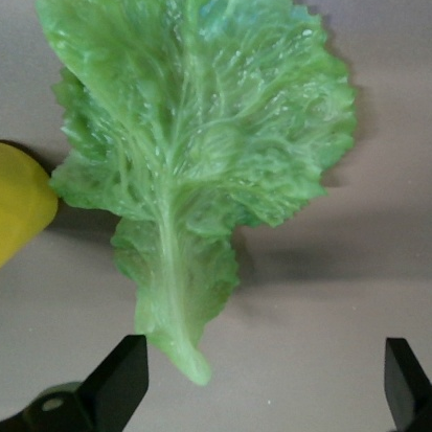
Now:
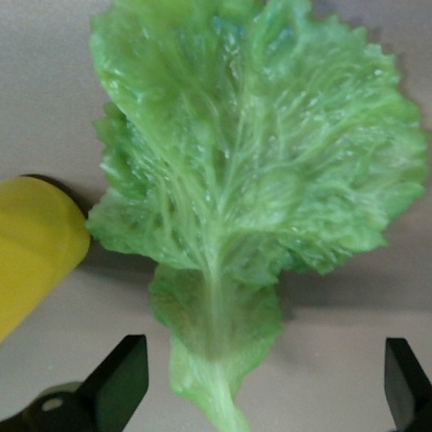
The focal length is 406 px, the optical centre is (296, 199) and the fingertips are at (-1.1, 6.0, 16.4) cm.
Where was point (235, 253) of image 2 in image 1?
[189, 207]
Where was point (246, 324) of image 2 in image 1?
[203, 274]
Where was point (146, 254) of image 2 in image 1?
[106, 208]
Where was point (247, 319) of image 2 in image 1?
[204, 269]
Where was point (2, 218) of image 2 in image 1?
out of view
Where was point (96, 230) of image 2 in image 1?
[59, 188]
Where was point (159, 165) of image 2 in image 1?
[115, 126]
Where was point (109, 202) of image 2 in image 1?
[71, 163]
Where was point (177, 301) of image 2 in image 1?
[138, 253]
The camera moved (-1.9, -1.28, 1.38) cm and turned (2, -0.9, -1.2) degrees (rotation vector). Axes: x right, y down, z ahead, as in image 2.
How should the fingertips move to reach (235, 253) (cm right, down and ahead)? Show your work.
In image 1: (189, 207)
Lens distortion: small
Corrected for the turn = (189, 207) rotated by (-2, 0.9, 1.2) degrees = (195, 219)
Parallax in x = 195 - 235 = -40 px
Pixels from centre = 195 - 296 = -101 px
Depth = (focal length * move right - pixels from centre * move ahead) / parallax = (406 * (-1.9) - (-101) * 1.38) / (-40) = (-771.4 - (-139.38)) / (-40) = -632.02 / (-40) = 15.8 cm
Right of the camera = (x - centre x) * depth / focal length = (235 - 296) * 15.8 / 406 = -2.4 cm
Down from the camera = (y - centre y) * depth / focal length = (253 - 199) * 15.8 / 406 = 2.1 cm
Offset = (right, down, depth) - fingertips = (-2.4, 2.1, 15.8) - (-1.1, 6.0, 16.4) = (-1.3, -3.9, -0.6) cm
Would the fingertips close on that exact spot? no
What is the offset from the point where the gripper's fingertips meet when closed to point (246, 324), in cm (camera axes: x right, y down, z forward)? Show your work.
In image 1: (203, 274)
Lens distortion: small
Corrected for the turn = (203, 274) rotated by (-2, 0.9, 1.2) degrees = (207, 287)
Parallax in x = 207 - 246 = -39 px
Pixels from centre = 207 - 296 = -89 px
Depth = (focal length * move right - pixels from centre * move ahead) / parallax = (406 * (-1.9) - (-89) * 1.38) / (-39) = (-771.4 - (-122.82)) / (-39) = -648.58 / (-39) = 16.6 cm
Right of the camera = (x - centre x) * depth / focal length = (246 - 296) * 16.6 / 406 = -2.0 cm
Down from the camera = (y - centre y) * depth / focal length = (324 - 199) * 16.6 / 406 = 5.1 cm
Offset = (right, down, depth) - fingertips = (-2.0, 5.1, 16.6) - (-1.1, 6.0, 16.4) = (-0.9, -0.9, 0.2) cm
Would the fingertips close on that exact spot? yes
